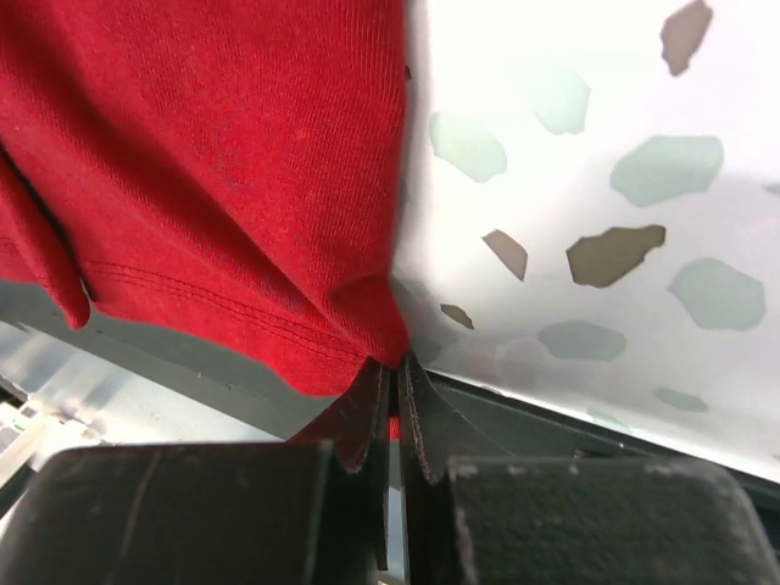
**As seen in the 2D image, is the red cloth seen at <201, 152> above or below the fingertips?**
above

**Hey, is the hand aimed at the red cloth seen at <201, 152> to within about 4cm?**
no

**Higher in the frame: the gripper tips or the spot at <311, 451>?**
the gripper tips

